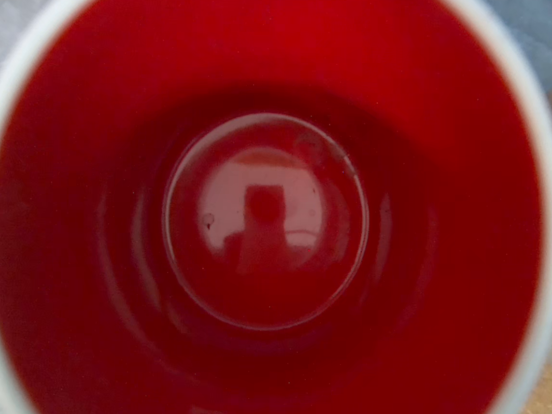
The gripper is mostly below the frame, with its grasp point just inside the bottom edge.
Measured in the wrist cam image, the red-inside cup's vertical distance from the end effector's aim line is 36 millimeters up.
The remaining forward travel before the fingers are even with the red-inside cup is 46 millimeters.
